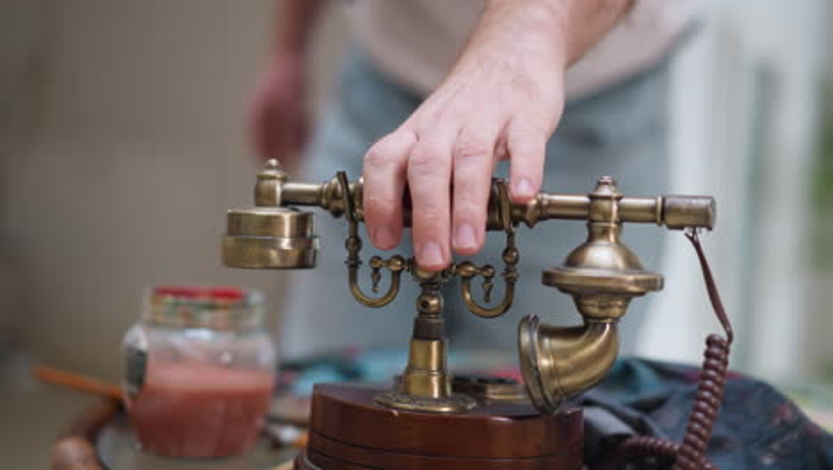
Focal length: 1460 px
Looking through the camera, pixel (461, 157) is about 26 inches away.
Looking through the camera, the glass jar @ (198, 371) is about 33 inches away.
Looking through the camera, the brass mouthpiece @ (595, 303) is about 26 inches away.
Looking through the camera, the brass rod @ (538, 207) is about 26 inches away.
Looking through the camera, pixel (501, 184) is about 27 inches away.
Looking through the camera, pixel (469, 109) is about 27 inches away.
